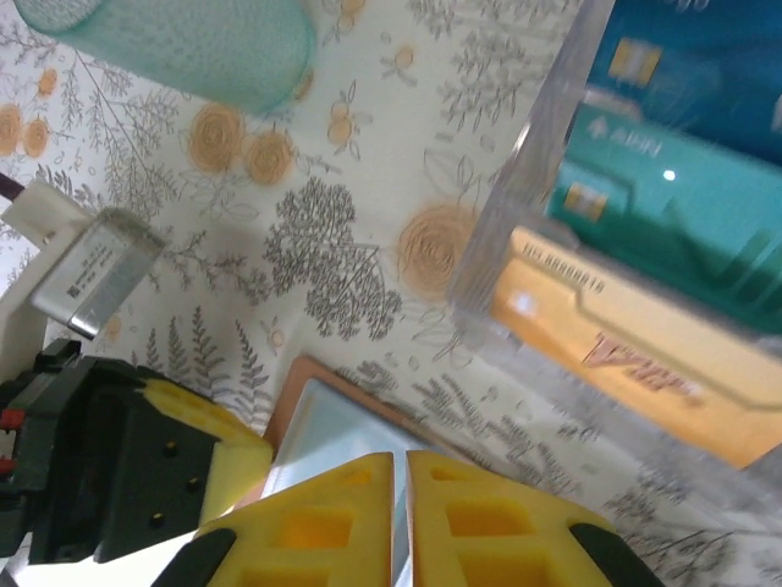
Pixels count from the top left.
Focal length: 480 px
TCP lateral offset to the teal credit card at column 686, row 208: Right 73 millimetres
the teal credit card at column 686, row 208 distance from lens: 119 millimetres
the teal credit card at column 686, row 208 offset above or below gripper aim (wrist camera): Up 41 millimetres
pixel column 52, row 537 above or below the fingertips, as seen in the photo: Below
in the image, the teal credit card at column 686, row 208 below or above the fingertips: Above
